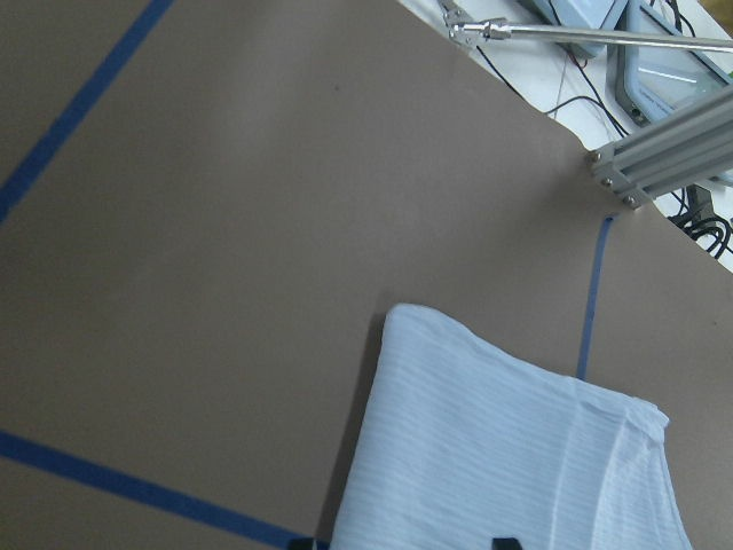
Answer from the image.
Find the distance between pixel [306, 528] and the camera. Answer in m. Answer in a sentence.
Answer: From the look of it, pixel [306, 528] is 0.287 m from the camera.
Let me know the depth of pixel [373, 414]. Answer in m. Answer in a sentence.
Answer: From the look of it, pixel [373, 414] is 0.323 m from the camera.
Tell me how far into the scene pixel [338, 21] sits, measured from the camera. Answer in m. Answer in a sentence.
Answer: The estimated depth of pixel [338, 21] from the camera is 0.390 m.
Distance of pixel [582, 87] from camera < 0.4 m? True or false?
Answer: false
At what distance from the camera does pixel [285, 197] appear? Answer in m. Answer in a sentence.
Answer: Pixel [285, 197] lies at roughly 0.332 m from the camera.
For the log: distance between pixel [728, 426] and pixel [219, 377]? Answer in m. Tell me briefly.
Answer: Straight-line distance, pixel [728, 426] to pixel [219, 377]: 0.505 m.
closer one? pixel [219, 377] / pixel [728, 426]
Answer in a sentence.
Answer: In this photo, of pixel [219, 377] and pixel [728, 426], the one closer to the camera is pixel [219, 377].
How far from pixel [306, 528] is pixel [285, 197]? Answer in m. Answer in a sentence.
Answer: The 3D distance between pixel [285, 197] and pixel [306, 528] comes to 0.191 m.
